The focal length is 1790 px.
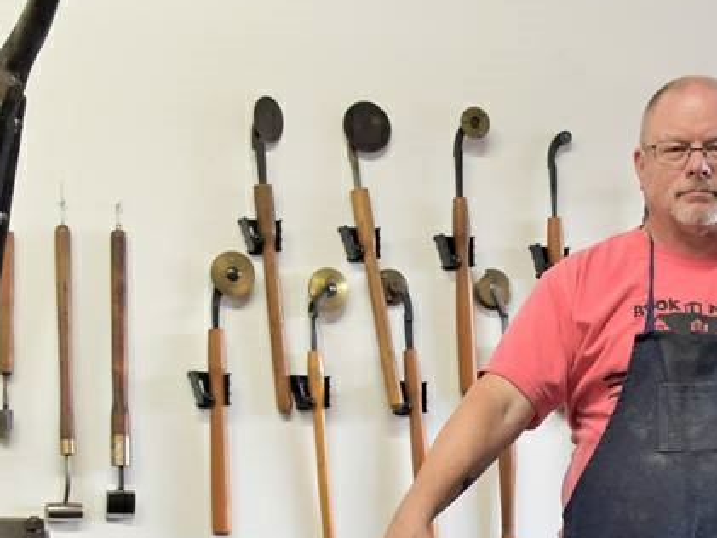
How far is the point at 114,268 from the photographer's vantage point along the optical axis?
377cm

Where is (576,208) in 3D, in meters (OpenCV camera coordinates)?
(0.51, -0.14, 4.18)

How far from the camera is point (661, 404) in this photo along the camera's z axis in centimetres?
264

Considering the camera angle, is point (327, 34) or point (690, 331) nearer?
point (690, 331)

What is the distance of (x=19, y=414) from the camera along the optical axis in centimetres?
370

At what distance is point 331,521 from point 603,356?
4.12 ft

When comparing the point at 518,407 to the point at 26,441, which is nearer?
the point at 518,407

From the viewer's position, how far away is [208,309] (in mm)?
3856

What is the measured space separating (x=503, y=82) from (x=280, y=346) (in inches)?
33.3

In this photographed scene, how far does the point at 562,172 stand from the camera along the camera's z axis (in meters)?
4.18

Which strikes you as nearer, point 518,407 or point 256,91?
point 518,407

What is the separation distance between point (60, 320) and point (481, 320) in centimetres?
95

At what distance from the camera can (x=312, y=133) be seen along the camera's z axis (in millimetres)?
3977

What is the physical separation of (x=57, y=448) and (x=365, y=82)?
1058 millimetres

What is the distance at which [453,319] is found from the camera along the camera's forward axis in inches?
159

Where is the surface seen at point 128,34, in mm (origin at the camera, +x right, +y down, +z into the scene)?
(-486, -498, 3887)

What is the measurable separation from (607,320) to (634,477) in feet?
0.82

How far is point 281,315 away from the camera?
389cm

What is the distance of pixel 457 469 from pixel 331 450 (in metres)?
1.30

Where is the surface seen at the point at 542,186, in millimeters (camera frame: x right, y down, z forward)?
(428, -193, 4153)

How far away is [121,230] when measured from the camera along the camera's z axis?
12.5 ft
